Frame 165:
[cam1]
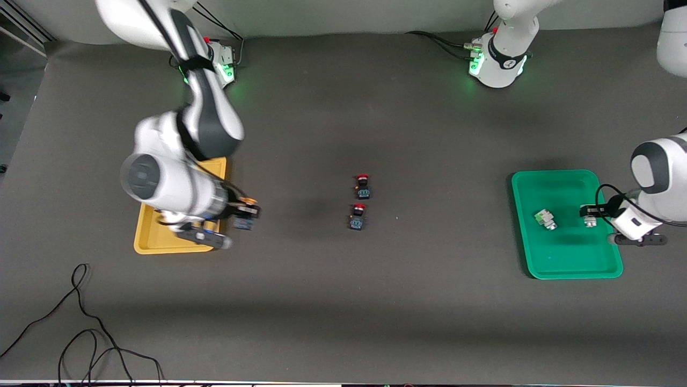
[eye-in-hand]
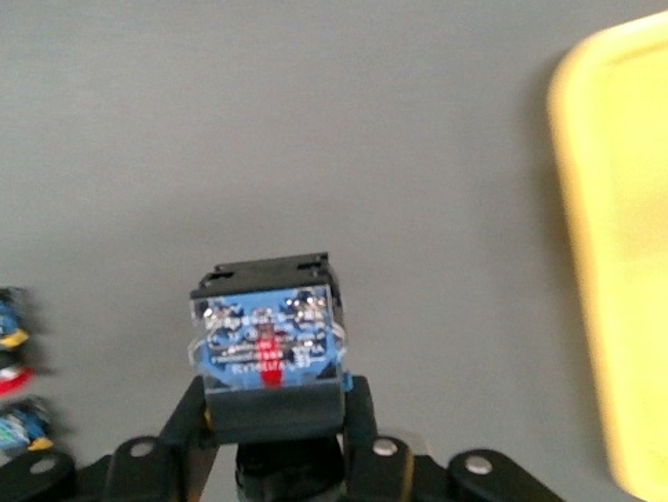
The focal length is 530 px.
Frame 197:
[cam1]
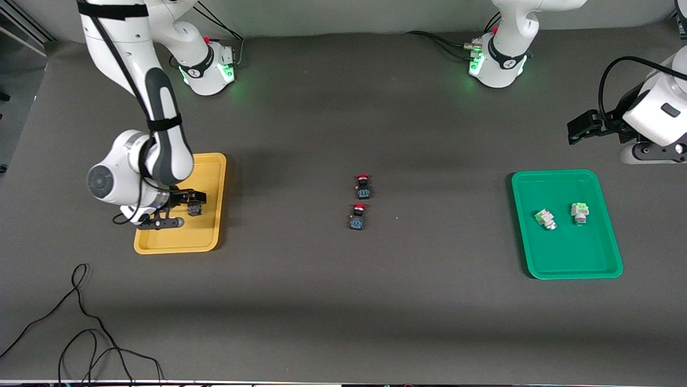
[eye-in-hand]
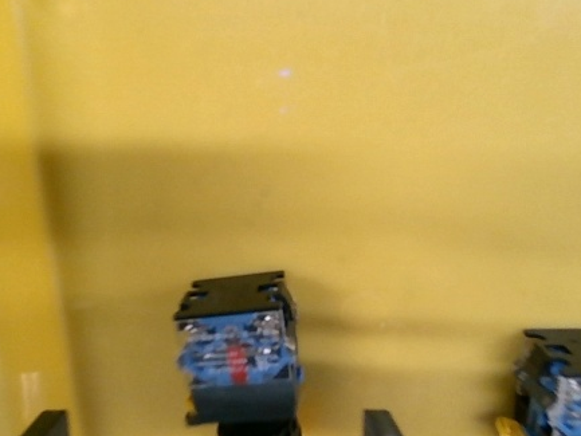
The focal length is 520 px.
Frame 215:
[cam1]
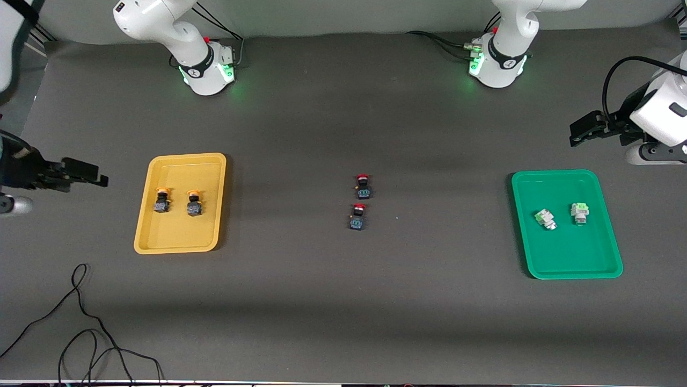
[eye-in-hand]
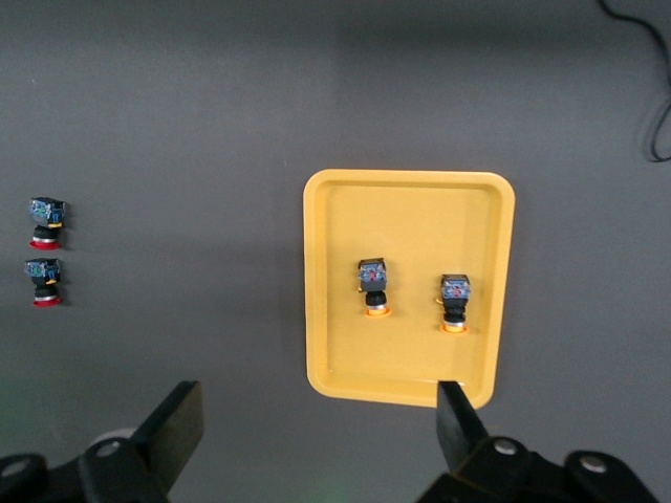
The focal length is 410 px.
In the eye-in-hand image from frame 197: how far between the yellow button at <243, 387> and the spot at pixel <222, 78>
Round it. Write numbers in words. Nine centimetres.
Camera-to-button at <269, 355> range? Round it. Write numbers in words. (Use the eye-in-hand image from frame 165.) Thirteen centimetres.
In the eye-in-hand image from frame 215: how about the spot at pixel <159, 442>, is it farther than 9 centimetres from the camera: Yes.
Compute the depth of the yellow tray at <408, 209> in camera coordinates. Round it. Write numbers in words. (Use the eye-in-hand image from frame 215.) Fifty-four centimetres.
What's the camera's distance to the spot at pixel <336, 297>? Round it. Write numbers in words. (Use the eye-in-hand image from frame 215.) Fifty-nine centimetres.
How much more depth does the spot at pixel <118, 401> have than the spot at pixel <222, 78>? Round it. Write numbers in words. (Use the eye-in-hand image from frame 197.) Four centimetres.
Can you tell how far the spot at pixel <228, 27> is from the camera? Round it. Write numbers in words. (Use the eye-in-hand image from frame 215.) Fifty-three centimetres.
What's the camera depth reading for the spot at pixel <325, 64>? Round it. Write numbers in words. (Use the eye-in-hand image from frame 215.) Fifty-two centimetres.
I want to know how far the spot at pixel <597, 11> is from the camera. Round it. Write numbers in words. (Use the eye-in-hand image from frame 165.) Thirty-one centimetres.
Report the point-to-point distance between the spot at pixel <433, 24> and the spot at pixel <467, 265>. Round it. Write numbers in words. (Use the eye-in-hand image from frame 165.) Sixteen centimetres.
